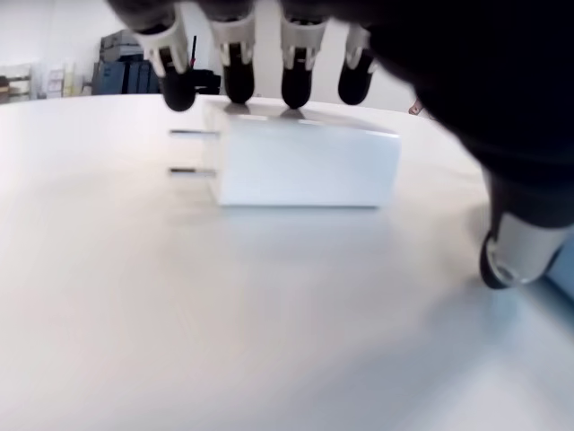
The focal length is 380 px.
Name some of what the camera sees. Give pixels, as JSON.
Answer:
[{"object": "white charger", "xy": [305, 165]}]

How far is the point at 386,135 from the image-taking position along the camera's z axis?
143 millimetres

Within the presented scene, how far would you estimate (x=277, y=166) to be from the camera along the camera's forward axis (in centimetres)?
12.9
